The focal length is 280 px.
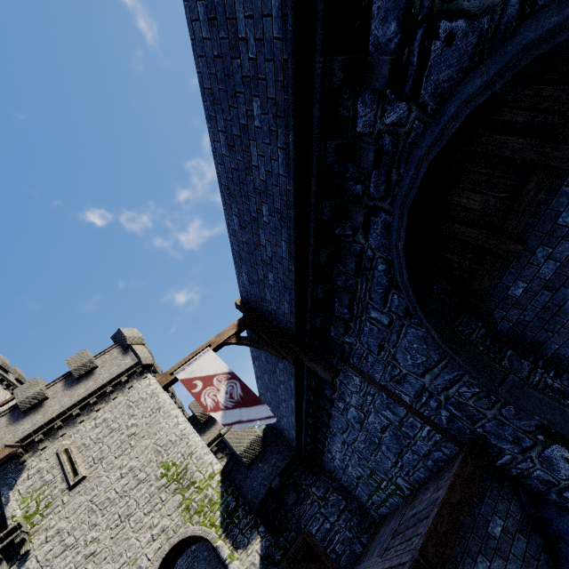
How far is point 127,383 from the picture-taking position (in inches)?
741

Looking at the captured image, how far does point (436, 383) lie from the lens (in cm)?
575

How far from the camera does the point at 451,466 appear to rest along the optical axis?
6.07 metres

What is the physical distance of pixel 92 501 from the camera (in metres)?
14.2

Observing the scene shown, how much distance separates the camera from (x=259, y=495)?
13773 mm

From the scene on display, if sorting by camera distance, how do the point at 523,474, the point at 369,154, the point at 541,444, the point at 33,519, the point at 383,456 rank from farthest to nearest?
the point at 33,519, the point at 383,456, the point at 523,474, the point at 541,444, the point at 369,154

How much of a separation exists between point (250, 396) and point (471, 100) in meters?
6.61

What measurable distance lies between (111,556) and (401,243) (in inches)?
709

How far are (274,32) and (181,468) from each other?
59.7ft

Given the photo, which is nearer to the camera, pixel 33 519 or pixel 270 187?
pixel 270 187

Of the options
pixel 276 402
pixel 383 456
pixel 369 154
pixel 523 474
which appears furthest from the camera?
pixel 276 402

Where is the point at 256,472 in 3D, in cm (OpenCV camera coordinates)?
(-138, 929, 1405)

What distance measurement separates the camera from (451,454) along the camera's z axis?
257 inches

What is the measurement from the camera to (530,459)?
5.07m

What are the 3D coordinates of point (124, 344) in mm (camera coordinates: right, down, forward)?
(-11563, 4324, 20500)

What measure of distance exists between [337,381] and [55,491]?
16.5 metres

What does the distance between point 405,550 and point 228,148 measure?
27.7 ft

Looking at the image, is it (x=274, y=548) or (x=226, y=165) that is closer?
(x=226, y=165)

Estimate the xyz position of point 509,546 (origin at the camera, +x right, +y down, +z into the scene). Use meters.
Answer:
(3.95, 4.59, 4.98)

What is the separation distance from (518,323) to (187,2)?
7800mm

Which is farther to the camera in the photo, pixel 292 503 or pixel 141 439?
pixel 141 439

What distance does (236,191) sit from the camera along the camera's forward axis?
6453mm

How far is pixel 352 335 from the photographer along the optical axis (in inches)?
274
